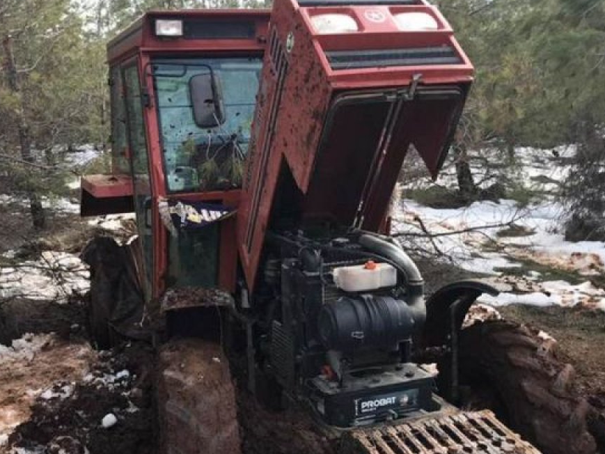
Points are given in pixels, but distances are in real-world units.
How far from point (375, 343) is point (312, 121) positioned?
1123 millimetres

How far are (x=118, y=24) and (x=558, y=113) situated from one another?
47.3ft

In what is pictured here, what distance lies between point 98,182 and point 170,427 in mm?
2729

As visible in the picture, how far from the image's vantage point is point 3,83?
9121 millimetres

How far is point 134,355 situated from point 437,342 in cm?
253

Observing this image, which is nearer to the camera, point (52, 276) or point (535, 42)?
point (52, 276)

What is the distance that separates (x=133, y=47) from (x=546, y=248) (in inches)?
281

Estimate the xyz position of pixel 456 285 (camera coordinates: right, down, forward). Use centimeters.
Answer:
(89, 34, 409)

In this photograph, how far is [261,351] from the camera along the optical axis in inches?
167

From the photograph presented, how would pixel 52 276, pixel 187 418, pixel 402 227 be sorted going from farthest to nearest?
pixel 402 227
pixel 52 276
pixel 187 418

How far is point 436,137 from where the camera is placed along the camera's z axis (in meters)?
3.59

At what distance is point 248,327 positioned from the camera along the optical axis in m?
4.06

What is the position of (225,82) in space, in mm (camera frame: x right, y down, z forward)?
(-522, -975, 4641)

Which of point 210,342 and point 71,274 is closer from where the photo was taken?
point 210,342

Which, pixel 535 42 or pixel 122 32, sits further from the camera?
pixel 535 42

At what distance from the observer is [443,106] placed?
345cm

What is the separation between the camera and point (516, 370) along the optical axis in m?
3.93

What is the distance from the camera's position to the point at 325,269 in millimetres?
3570

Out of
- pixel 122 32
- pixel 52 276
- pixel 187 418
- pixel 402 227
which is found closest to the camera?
pixel 187 418

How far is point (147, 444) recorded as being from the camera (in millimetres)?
4356

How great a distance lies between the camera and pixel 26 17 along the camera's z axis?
6.95 m

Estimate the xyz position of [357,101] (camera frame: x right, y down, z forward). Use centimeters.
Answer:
(25, -57, 315)

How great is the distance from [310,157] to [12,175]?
4.30 m
